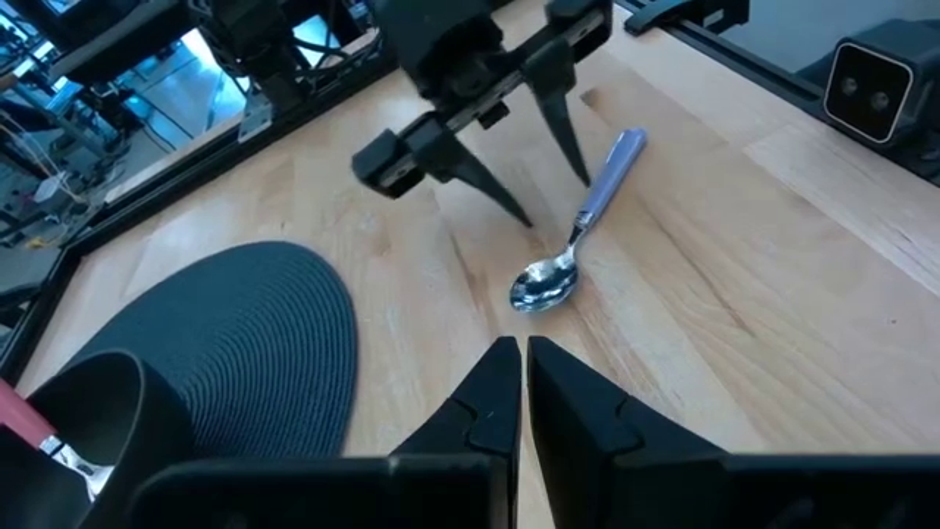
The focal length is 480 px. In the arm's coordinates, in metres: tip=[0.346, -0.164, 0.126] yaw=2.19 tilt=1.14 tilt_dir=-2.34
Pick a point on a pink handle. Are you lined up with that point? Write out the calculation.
Pink handle: pixel (27, 419)
Going straight down, the gripper lands at: (612, 512)
Gap right in the picture ~ -0.334 m
Gap up in the picture ~ 0.072 m
Picture right, in the arm's axes = (cos(yaw), sin(yaw)) = (cos(2.19), sin(2.19)) = (-0.580, 0.814)
Picture up, in the arm's axes = (-sin(yaw), cos(yaw)) = (-0.814, -0.580)
Move = gap right * picture right + gap up * picture up = -0.334 * (-0.580, 0.814) + 0.072 * (-0.814, -0.580) = (0.135, -0.314) m
Target = tip + move = (0.346, -0.164) + (0.135, -0.314) = (0.481, -0.478) m
Distance to move = sqrt(0.135**2 + (-0.314)**2) = 0.342 m
Lined up (within 0.02 m)? 0.342 >= 0.02, so no
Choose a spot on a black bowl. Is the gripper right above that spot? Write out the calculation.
Black bowl: pixel (109, 403)
Going straight down, the gripper lands at: (612, 512)
Gap right in the picture ~ -0.301 m
Gap up in the picture ~ 0.087 m
Picture right, in the arm's axes = (cos(yaw), sin(yaw)) = (cos(2.19), sin(2.19)) = (-0.580, 0.814)
Picture up, in the arm's axes = (-sin(yaw), cos(yaw)) = (-0.814, -0.580)
Move = gap right * picture right + gap up * picture up = -0.301 * (-0.580, 0.814) + 0.087 * (-0.814, -0.580) = (0.104, -0.295) m
Target = tip + move = (0.346, -0.164) + (0.104, -0.295) = (0.450, -0.459) m
Distance to move = sqrt(0.104**2 + (-0.295)**2) = 0.313 m
Lined up (within 0.02 m)? 0.313 >= 0.02, so no
